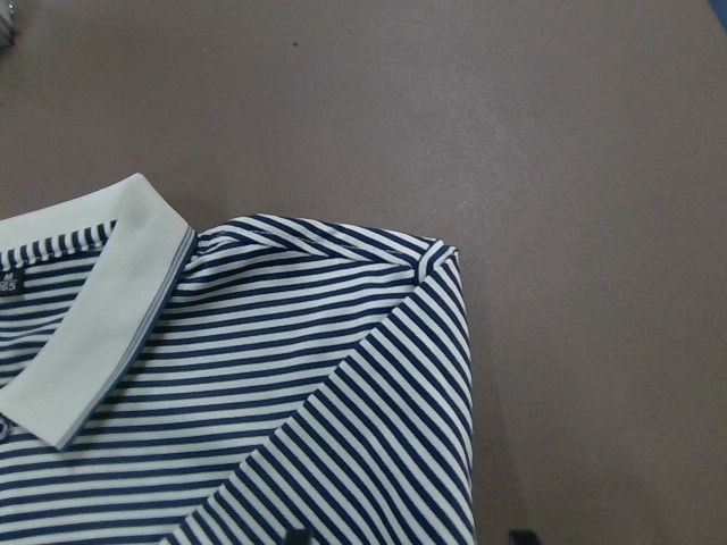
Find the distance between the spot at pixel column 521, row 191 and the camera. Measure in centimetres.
Estimated at 24.5 centimetres.
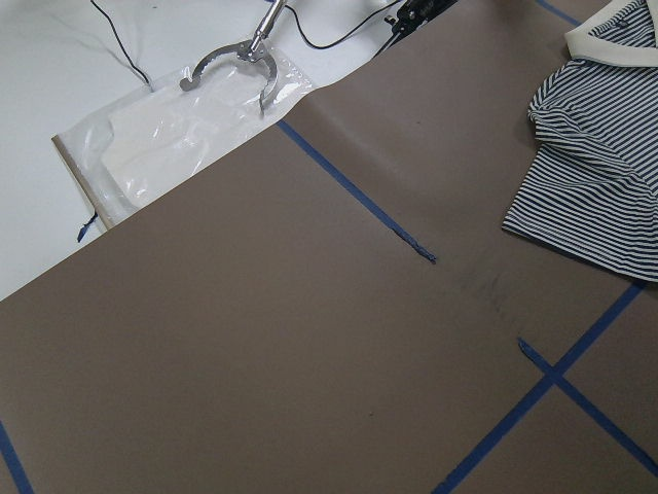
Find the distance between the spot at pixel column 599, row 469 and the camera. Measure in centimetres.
Estimated at 38.5 centimetres.
